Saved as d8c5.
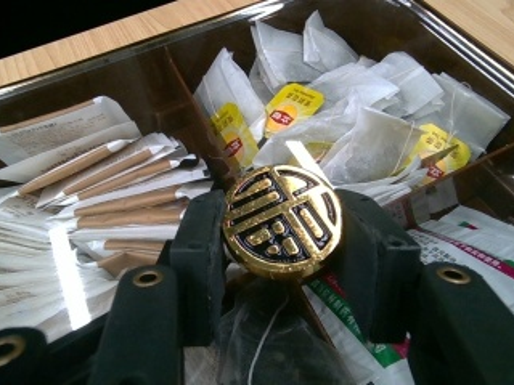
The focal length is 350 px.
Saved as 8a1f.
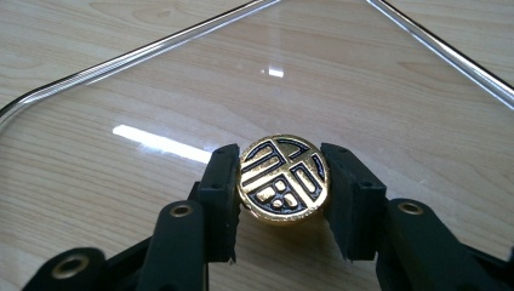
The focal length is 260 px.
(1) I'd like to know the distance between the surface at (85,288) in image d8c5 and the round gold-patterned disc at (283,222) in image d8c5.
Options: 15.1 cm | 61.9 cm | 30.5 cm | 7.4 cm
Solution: 7.4 cm
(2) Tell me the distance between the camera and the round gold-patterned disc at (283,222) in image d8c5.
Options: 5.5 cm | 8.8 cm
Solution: 8.8 cm
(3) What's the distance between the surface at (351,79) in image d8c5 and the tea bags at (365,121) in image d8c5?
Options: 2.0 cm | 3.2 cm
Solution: 3.2 cm
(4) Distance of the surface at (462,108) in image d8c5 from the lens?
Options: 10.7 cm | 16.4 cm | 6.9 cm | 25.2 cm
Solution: 16.4 cm
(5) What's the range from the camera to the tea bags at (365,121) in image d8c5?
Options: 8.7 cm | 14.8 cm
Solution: 14.8 cm
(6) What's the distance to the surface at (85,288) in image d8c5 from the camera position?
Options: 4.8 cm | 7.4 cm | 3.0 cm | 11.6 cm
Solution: 11.6 cm
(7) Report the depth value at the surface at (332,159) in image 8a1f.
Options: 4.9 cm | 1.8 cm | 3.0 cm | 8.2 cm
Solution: 8.2 cm
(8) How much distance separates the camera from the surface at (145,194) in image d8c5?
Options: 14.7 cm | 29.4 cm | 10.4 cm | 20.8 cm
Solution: 14.7 cm
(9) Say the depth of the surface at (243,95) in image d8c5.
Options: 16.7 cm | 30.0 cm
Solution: 16.7 cm
